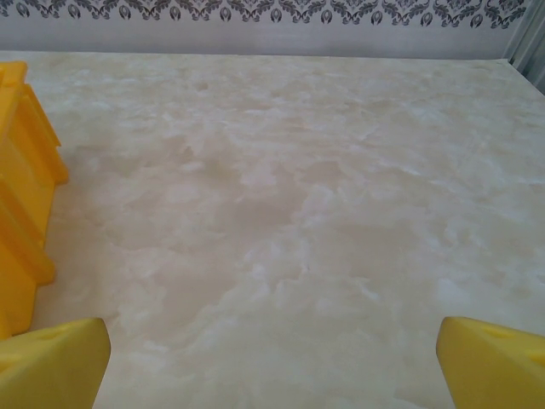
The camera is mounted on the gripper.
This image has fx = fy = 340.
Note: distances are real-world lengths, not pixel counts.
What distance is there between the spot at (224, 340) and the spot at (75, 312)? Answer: 8.5 cm
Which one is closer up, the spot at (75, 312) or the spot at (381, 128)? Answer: The spot at (75, 312)
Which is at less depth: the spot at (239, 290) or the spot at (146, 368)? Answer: The spot at (146, 368)
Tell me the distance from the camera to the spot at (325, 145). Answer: 29.0 cm
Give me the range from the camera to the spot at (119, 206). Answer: 23.7 cm
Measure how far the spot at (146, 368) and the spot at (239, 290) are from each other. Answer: 6.2 cm
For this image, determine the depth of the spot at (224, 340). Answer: 17.5 cm
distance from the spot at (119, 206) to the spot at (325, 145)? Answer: 17.2 cm
